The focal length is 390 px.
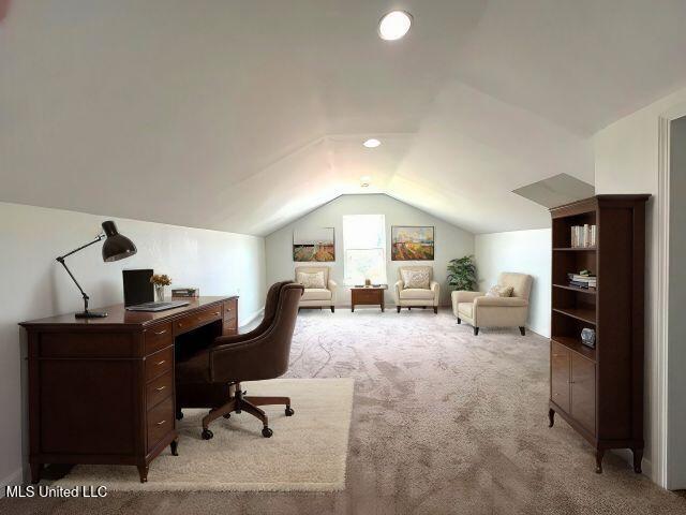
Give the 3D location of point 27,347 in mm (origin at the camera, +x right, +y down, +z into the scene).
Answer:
(-1740, 493, 2148)

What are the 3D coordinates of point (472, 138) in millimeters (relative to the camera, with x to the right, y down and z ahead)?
(1294, -1186, 3904)

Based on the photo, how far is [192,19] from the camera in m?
1.67

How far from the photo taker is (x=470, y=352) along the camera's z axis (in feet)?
16.2

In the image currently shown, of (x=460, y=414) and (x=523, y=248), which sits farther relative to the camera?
(x=523, y=248)

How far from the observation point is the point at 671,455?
2141 millimetres

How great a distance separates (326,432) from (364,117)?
2695 millimetres

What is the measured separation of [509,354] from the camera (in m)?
4.80

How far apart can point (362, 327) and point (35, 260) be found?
4970mm

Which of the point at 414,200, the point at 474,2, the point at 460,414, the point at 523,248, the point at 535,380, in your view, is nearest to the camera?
the point at 474,2

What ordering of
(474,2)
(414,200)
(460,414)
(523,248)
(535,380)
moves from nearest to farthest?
(474,2)
(460,414)
(535,380)
(523,248)
(414,200)

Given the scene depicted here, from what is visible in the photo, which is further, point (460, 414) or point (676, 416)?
point (460, 414)

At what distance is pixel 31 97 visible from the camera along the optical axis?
159 cm

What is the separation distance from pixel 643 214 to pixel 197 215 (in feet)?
13.3

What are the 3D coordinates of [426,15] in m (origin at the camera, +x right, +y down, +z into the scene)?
(0.45, -1.31, 2.11)

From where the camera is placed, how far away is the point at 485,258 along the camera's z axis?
8.27 metres

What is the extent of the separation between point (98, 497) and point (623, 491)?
2.82 meters

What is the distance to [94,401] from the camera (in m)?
2.13

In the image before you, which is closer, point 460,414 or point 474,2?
point 474,2

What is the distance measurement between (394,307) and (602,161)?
6.44 metres

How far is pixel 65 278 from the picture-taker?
2545 millimetres

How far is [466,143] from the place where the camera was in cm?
407

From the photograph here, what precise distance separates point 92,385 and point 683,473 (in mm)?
3262
